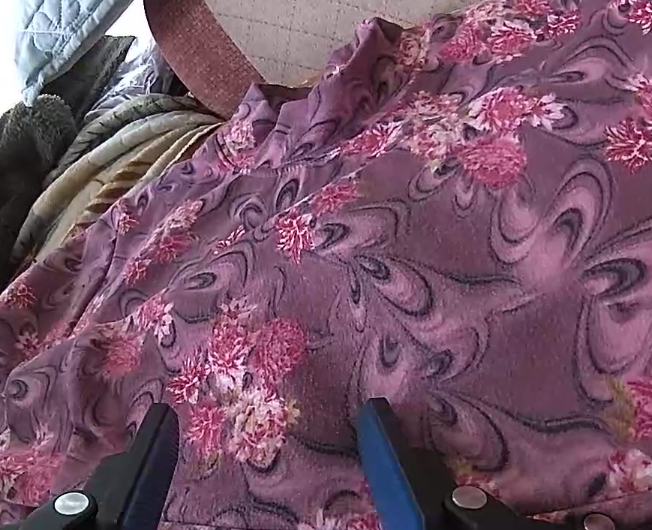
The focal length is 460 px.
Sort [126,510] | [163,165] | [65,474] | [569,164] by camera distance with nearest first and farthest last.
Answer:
[126,510], [569,164], [65,474], [163,165]

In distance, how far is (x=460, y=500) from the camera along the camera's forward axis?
76mm

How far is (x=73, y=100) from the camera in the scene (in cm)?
48.1

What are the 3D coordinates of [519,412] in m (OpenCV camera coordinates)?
(0.044, 0.032, 0.093)

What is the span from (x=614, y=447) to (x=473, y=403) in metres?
0.036

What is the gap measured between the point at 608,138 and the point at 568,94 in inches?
1.25

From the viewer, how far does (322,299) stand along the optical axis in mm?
154

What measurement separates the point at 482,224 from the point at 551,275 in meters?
0.031

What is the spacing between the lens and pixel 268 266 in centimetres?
17.9

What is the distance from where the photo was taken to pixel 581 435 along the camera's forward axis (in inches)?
3.18

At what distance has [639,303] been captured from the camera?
0.292 ft

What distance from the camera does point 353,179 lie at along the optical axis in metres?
0.181

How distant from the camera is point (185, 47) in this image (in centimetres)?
37.4

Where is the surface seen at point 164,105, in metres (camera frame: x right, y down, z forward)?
(-0.158, -0.163, 0.424)

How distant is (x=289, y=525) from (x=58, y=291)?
0.258 m

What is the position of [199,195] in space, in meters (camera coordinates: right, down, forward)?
(-0.073, -0.041, 0.260)

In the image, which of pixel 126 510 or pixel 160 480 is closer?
pixel 126 510

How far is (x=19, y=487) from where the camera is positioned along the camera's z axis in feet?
0.519

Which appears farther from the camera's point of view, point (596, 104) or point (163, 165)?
point (163, 165)

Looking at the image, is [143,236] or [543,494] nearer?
[543,494]

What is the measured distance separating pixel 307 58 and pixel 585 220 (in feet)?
0.977

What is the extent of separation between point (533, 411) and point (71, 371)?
0.629 feet

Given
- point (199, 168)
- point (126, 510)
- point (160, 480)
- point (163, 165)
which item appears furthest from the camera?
point (163, 165)
